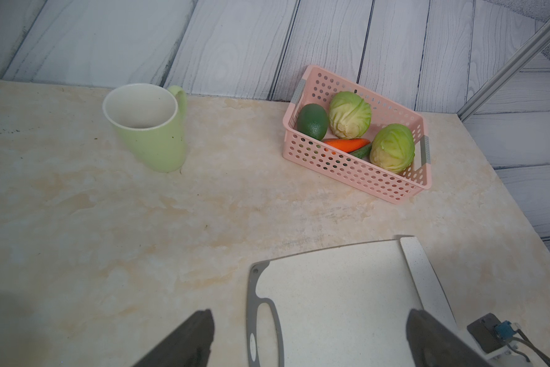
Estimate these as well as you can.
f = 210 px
Determine how far the end effector tips are from the green mug @ column 144, row 110. -> approx. 34.4 centimeters
Can you confirm the carrot @ column 354, row 143 lies to the right of the end effector? -> yep
